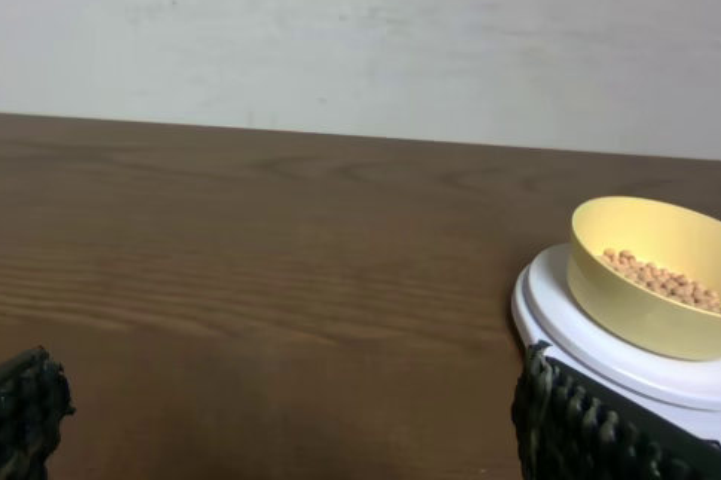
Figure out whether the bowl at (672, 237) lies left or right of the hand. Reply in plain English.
Right, judging by the image.
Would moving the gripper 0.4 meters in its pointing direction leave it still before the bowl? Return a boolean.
False
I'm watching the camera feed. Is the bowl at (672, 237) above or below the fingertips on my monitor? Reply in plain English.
The bowl at (672, 237) appears above the fingertips in the image.
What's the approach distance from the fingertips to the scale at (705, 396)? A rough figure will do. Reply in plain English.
Roughly 0.12 meters.
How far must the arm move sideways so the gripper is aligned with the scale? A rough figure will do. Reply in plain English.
Estimate: 0.22 meters right.
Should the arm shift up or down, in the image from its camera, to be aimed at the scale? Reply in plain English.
Down, in its own frame.
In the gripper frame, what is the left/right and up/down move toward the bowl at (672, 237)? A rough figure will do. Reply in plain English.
The gripper should go 0.26 meters right and 0.09 meters down.
